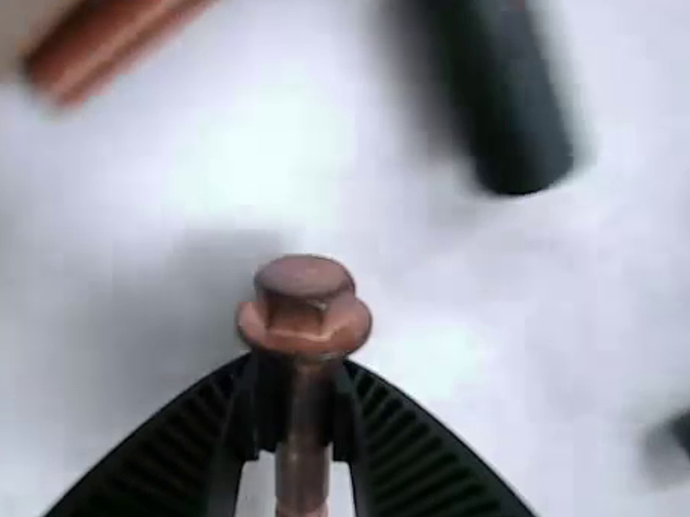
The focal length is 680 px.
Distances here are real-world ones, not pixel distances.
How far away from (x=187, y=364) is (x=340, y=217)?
44 mm

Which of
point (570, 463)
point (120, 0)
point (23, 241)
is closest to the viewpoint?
point (120, 0)

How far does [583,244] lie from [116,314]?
3.51 inches

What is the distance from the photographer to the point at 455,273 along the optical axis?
5.11 inches

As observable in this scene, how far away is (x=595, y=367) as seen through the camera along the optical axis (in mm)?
140

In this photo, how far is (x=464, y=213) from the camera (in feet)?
0.41

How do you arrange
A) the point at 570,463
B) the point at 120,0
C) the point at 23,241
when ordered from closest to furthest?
the point at 120,0, the point at 23,241, the point at 570,463

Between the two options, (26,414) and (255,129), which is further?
(26,414)

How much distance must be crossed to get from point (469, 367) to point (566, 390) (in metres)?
0.02

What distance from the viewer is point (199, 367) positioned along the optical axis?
0.14m

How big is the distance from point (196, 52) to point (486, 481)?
0.08 m

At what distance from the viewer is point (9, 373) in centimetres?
13.5

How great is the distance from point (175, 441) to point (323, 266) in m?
0.04

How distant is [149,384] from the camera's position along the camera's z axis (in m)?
0.14

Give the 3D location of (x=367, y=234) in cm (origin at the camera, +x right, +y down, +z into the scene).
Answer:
(0.4, -0.4, 12.6)

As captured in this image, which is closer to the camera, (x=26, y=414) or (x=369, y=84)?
(x=369, y=84)

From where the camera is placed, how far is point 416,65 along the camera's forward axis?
11.4 centimetres

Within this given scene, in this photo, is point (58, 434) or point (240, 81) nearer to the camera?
point (240, 81)

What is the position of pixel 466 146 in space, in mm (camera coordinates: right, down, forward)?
(20, -18, 112)

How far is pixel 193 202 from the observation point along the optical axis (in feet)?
0.40

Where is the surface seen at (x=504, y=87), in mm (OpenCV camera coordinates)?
(23, -25, 101)

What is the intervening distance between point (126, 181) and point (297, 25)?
0.131 ft

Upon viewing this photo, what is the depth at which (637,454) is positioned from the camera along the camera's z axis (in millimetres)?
150
